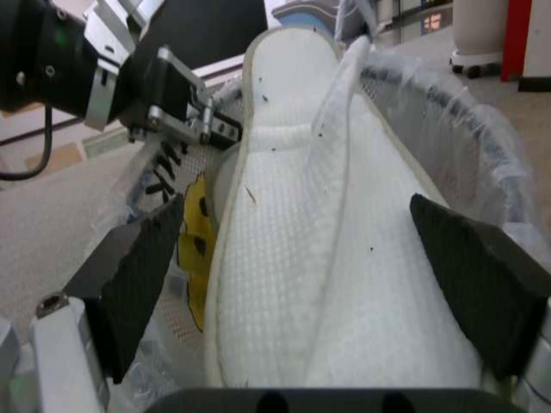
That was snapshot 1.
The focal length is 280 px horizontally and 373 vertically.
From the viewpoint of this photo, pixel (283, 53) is 22.1 cm away.
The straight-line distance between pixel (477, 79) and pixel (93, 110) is 185.4 cm.
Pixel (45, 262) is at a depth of 103.1 cm.
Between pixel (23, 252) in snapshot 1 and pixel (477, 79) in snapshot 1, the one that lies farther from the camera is pixel (477, 79) in snapshot 1.
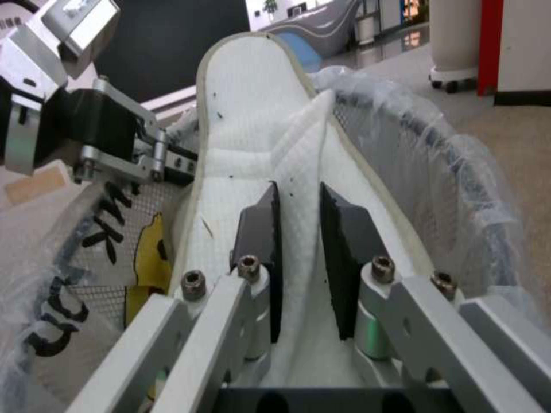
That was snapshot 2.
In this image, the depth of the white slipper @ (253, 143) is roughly 15.9 cm.
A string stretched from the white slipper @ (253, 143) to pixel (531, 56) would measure 142.6 cm.
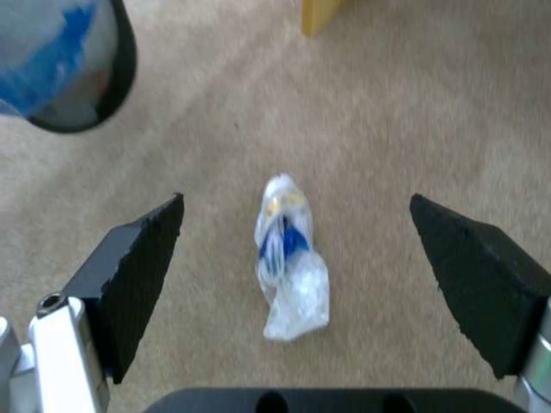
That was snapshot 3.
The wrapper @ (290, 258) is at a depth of 32.0 cm.
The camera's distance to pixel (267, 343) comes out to 33.9 cm.
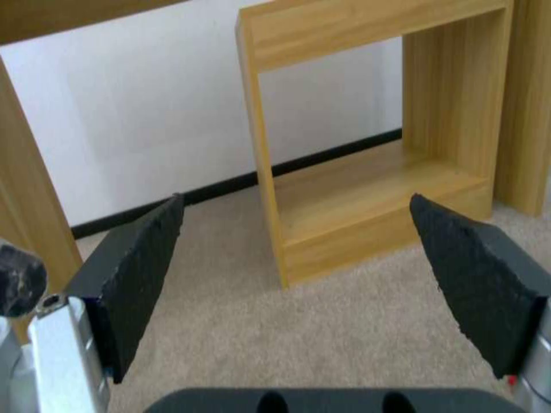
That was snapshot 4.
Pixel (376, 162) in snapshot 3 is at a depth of 42.7 cm.
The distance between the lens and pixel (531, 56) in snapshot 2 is 108.4 cm.
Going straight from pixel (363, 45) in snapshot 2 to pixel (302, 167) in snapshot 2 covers 629.9 cm.
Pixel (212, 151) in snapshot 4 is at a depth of 115.8 cm.
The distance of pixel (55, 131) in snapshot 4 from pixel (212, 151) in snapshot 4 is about 58.5 cm.
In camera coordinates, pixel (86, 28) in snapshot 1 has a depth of 17.3 cm.
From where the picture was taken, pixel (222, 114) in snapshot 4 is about 112.8 cm away.
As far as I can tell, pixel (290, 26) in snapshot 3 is 55.7 cm from the camera.
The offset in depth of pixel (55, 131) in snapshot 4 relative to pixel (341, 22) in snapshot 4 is 51.6 cm.
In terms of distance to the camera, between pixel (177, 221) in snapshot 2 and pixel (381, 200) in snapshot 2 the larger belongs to pixel (177, 221) in snapshot 2.
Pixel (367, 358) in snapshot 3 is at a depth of 32.6 cm.
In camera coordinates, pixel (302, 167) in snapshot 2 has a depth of 13.6 cm.
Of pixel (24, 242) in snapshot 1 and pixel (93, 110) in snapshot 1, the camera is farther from pixel (24, 242) in snapshot 1.
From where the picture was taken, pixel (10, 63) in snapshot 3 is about 22.7 cm away.
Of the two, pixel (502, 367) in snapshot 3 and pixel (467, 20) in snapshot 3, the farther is pixel (467, 20) in snapshot 3.
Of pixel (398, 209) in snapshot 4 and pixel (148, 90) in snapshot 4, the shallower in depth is pixel (398, 209) in snapshot 4.
